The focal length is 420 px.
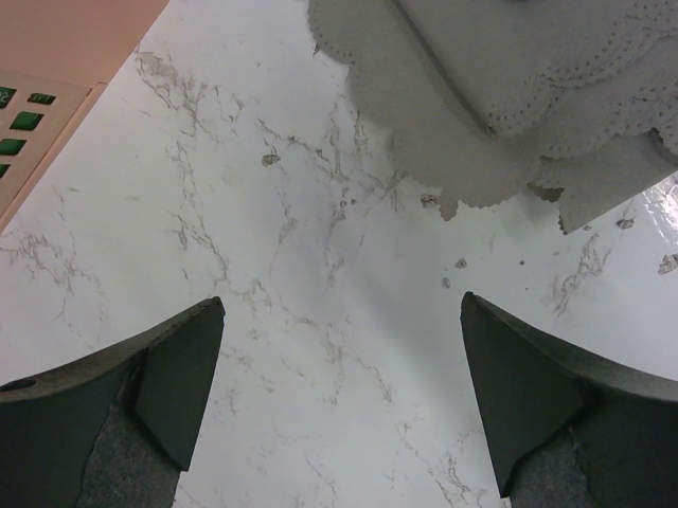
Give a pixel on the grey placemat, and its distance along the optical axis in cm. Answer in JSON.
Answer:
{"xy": [474, 128], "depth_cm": 17.7}

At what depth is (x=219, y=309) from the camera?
147 millimetres

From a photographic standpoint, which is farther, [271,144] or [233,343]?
[233,343]

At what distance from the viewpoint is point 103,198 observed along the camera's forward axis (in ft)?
0.825

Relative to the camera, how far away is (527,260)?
190mm

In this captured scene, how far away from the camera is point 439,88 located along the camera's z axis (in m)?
0.181

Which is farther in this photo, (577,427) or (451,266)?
(451,266)

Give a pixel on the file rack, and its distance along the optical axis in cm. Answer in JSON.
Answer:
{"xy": [64, 43], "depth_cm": 19.6}

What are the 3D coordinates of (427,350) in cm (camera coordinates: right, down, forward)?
(4.2, 4.9, 21.2)

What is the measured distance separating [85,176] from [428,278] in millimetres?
214

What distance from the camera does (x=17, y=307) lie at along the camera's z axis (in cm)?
29.1

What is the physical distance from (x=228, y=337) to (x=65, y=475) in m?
0.181

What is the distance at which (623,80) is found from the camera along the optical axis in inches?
6.13

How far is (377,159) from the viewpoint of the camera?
0.658ft

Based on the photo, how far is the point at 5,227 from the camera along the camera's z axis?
0.914 feet

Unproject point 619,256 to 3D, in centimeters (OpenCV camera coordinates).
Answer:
(11.9, 0.0, 17.9)

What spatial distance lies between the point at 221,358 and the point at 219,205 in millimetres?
92

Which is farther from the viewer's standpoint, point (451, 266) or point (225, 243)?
point (225, 243)

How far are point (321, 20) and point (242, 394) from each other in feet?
0.685
